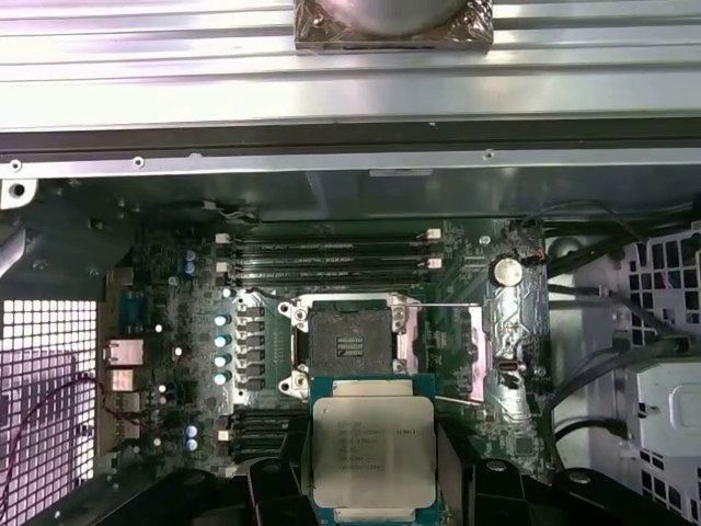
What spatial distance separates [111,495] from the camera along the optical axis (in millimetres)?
276

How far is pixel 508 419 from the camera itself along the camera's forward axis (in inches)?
12.05

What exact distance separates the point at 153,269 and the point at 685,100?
42.9 centimetres

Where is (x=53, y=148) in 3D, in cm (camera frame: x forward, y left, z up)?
(17.2, 11.8, 4.8)

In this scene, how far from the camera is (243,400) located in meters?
0.310

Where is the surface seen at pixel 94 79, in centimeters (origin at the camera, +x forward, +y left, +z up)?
(34.8, 20.5, 15.2)

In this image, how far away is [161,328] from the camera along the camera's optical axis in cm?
31.4

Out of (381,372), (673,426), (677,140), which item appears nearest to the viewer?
(677,140)

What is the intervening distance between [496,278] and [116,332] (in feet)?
0.881

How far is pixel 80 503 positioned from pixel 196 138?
233 mm

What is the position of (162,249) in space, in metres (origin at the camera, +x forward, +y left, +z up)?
(0.320, 0.137, 0.014)

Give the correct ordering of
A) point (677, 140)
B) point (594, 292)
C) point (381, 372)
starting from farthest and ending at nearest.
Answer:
point (594, 292)
point (381, 372)
point (677, 140)

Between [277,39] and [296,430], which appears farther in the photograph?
[277,39]

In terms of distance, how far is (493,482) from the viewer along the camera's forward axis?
4.10 inches

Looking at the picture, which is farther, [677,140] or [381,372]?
[381,372]

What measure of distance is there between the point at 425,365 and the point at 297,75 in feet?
0.818

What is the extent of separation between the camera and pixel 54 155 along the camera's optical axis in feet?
0.564

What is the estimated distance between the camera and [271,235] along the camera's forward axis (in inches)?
12.53

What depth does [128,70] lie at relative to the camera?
13.74 inches

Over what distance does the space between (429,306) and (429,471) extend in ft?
0.553

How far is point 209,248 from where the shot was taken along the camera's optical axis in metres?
0.320

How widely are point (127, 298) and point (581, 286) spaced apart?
336 mm

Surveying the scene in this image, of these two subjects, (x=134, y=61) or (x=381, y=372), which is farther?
(x=134, y=61)
